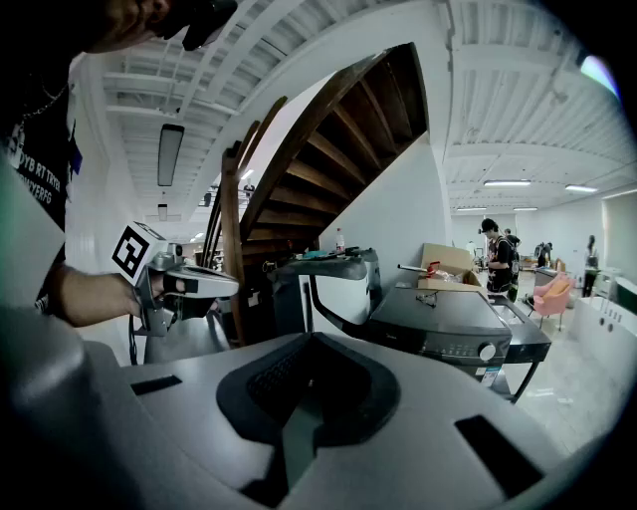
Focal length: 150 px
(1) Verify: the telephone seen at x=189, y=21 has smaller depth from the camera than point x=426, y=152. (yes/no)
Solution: No telephone in view, so I can't say.
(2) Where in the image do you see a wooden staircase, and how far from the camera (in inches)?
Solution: x=328, y=150, 43.0 inches
